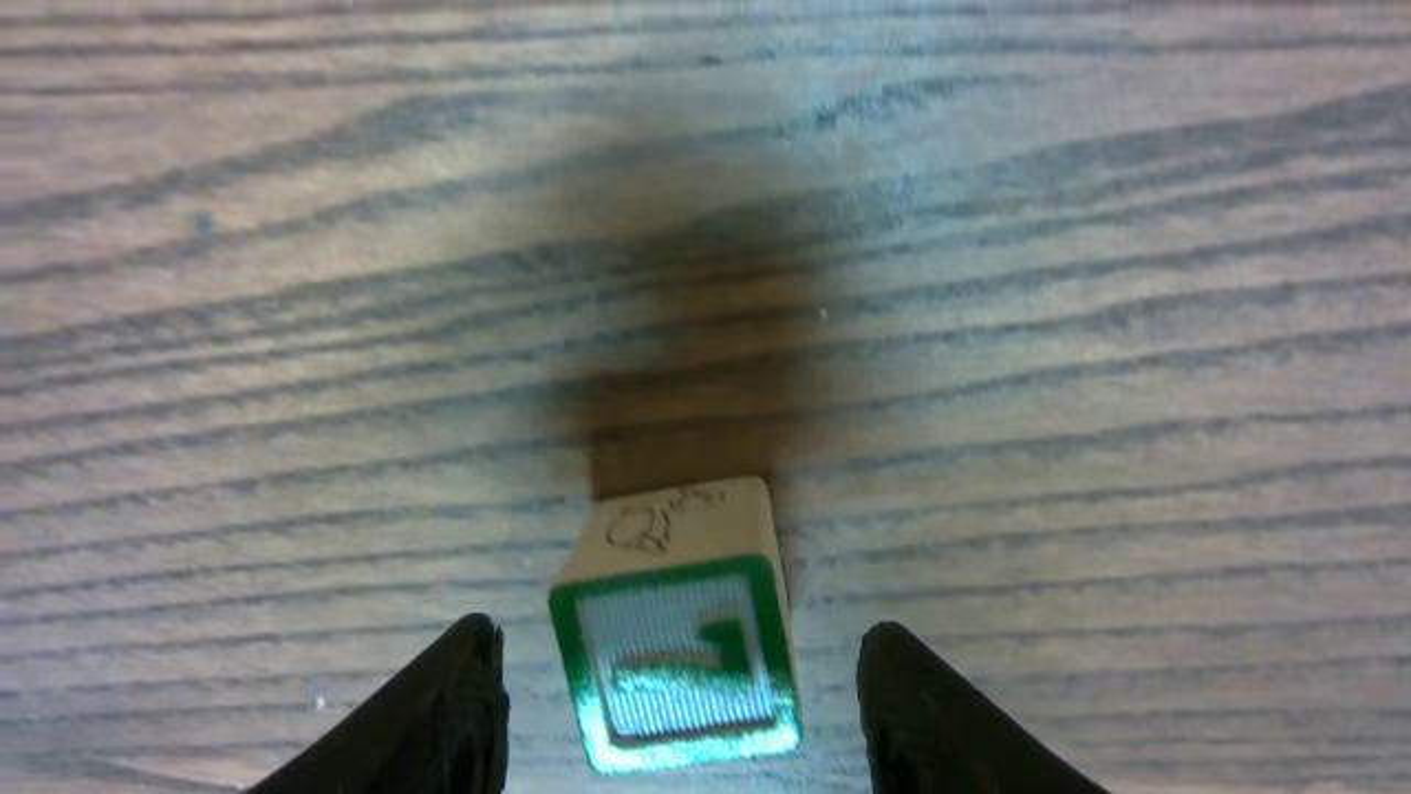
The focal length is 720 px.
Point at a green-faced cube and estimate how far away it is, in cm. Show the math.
Location: (669, 605)
Edges: (560, 646), (785, 611)
Size in the image = sqrt((785 - 560)**2 + (646 - 611)**2) = 228 px
Physical size ~ 2.9 cm
Depth = focal length * physical size / size in the image = 720 * 2.9 / 228 = 9.2 cm
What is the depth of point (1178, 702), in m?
0.123
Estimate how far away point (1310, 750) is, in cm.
12.3
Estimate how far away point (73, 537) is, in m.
0.128
